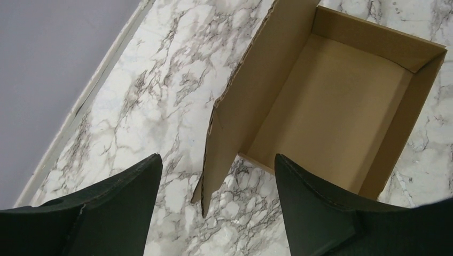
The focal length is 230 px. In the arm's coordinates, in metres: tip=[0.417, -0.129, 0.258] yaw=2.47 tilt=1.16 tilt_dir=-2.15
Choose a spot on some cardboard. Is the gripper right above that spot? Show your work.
Cardboard: pixel (321, 101)
Going straight down, the gripper lands at: (253, 181)
Offset right in the image ≈ 0.117 m
Offset up in the image ≈ 0.128 m
Image right, in the arm's axes = (cos(yaw), sin(yaw)) = (cos(2.47), sin(2.47)) = (-0.783, 0.622)
Image up, in the arm's axes = (-sin(yaw), cos(yaw)) = (-0.622, -0.783)
Move = offset right × image right + offset up × image up = 0.117 × (-0.783, 0.622) + 0.128 × (-0.622, -0.783) = (-0.171, -0.027) m
New position = tip + move = (0.417, -0.129) + (-0.171, -0.027) = (0.246, -0.156) m
Distance to move = √((-0.171)² + (-0.027)²) = 0.173 m
Lined up (within 0.02 m)? 0.173 ≥ 0.02, so no
